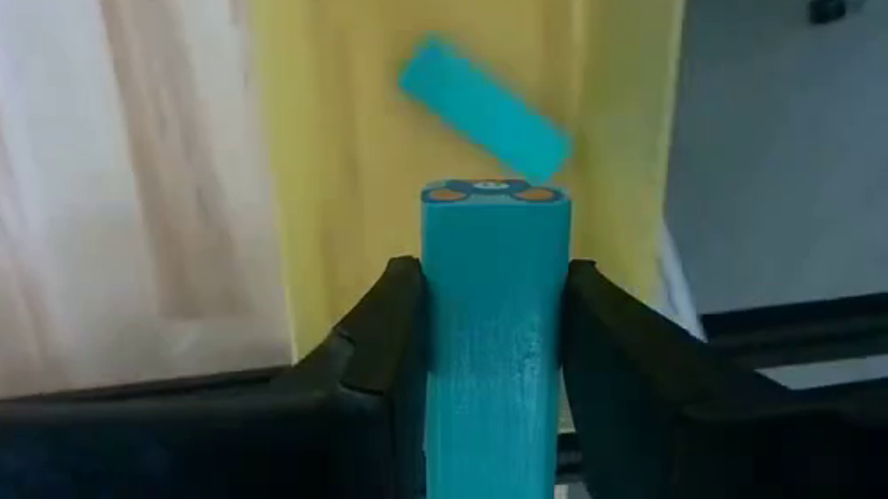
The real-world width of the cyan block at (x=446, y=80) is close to 1.0 inches.
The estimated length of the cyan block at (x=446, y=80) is 3.0 inches.
